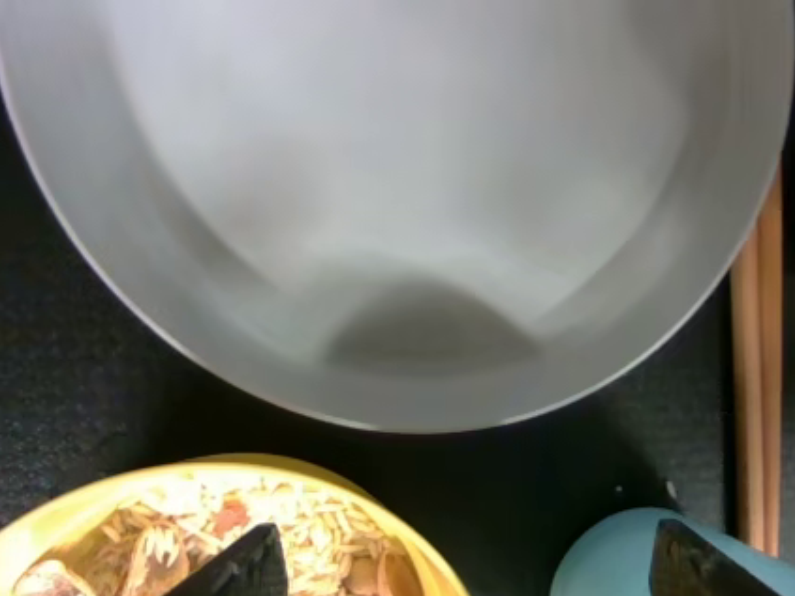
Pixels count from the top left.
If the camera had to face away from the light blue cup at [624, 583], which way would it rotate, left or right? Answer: left
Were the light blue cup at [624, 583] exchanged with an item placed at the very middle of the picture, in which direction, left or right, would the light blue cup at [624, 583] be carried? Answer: left
